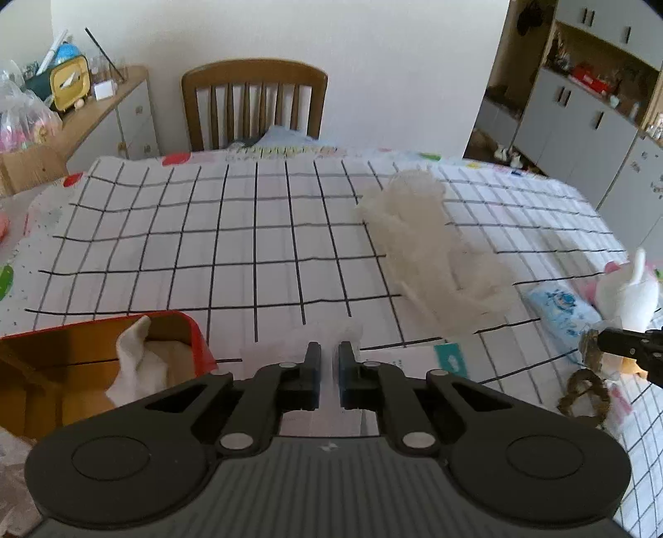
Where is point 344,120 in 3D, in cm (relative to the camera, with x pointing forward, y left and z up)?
(103.9, -5.7, 57.0)

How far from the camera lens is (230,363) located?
0.700 ft

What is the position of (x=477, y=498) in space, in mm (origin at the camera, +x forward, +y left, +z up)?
(40, -26, -39)

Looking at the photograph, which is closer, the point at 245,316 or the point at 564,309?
the point at 245,316

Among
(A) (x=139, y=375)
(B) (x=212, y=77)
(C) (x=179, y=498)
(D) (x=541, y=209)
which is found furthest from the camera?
(B) (x=212, y=77)

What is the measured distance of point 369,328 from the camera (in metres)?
0.25

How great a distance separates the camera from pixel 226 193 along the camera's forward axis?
1.102 feet

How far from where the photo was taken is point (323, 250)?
11.59 inches

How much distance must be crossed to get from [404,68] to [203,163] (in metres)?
0.91

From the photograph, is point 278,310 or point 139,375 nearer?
point 139,375

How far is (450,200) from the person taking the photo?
37.9cm

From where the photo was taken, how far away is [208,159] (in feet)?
1.27

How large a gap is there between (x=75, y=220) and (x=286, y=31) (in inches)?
33.88

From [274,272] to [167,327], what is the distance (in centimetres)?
11.8

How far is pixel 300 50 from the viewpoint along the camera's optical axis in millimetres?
803

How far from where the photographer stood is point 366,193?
349 mm

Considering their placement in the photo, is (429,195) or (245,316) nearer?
(245,316)

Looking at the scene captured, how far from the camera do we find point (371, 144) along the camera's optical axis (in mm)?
1143

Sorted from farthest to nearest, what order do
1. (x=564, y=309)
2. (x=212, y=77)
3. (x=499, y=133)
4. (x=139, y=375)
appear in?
(x=499, y=133)
(x=212, y=77)
(x=564, y=309)
(x=139, y=375)

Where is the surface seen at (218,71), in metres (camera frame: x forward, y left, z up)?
(0.731, 0.324, 0.605)

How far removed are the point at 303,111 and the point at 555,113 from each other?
204.6cm

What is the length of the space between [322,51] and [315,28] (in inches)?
3.45

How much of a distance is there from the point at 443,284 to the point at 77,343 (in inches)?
10.99
